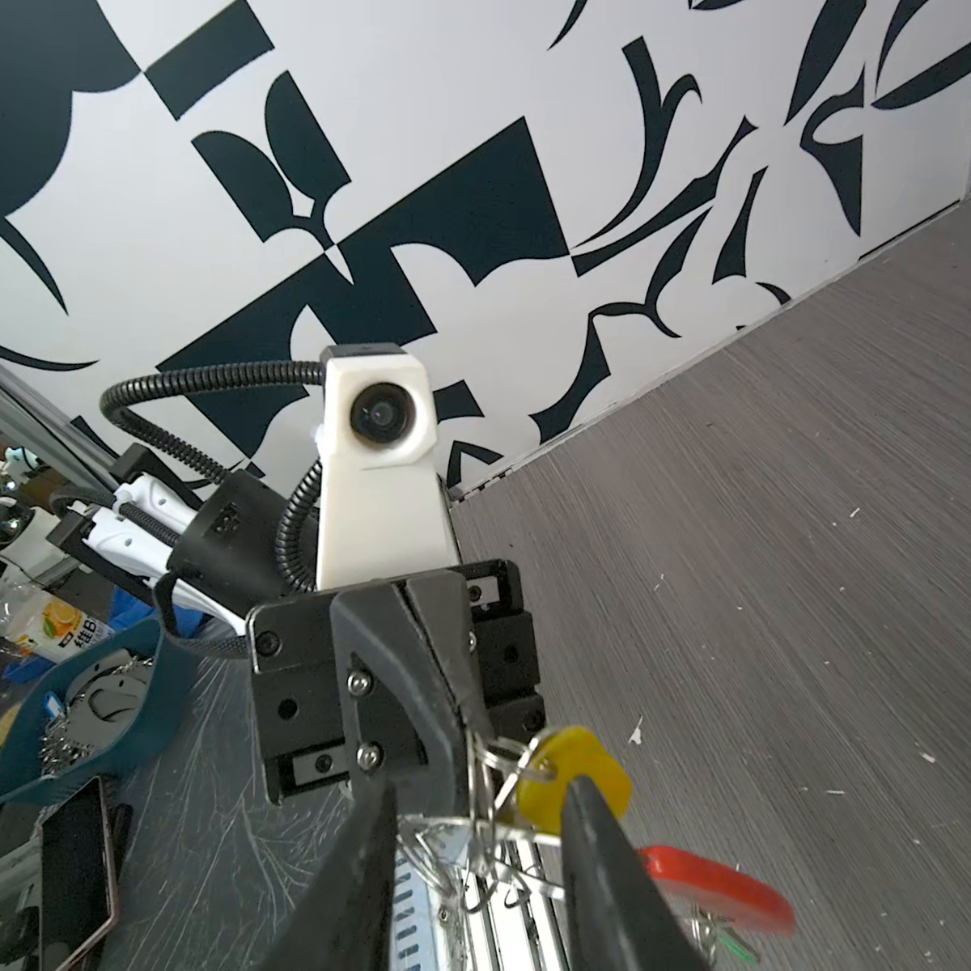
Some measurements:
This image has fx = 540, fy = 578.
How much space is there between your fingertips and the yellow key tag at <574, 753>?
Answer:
40 mm.
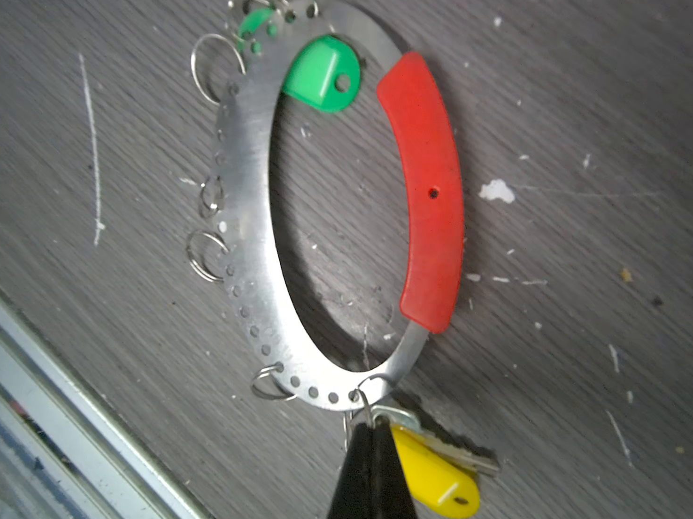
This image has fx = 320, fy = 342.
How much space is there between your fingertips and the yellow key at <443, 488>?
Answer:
46 mm.
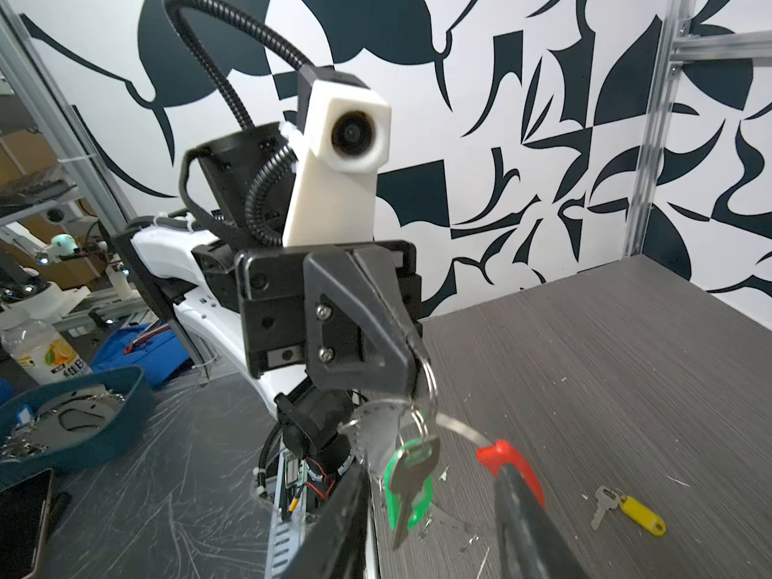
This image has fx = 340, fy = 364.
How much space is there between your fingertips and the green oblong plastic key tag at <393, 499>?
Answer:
45 mm.
